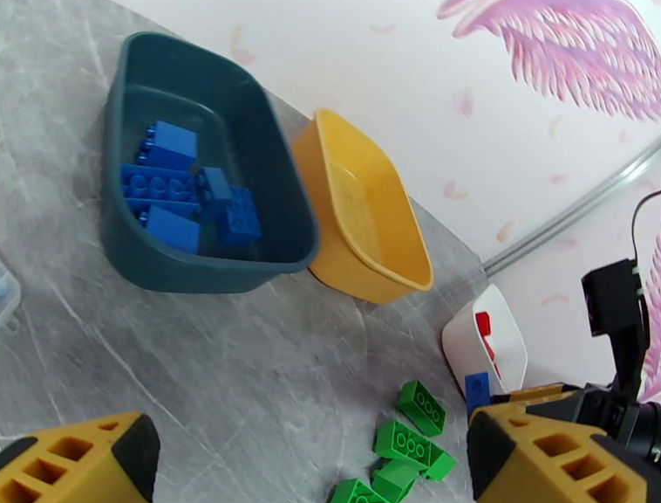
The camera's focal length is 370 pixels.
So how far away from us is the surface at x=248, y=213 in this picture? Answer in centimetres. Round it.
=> 30 centimetres.
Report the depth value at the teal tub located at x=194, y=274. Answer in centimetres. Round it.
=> 20 centimetres.
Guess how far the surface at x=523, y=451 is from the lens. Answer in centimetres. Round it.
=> 6 centimetres.
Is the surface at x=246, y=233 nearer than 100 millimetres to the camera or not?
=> Nope.
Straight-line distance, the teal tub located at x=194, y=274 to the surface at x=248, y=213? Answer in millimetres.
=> 111 millimetres.
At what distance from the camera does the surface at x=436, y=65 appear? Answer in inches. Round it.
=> 20 inches.
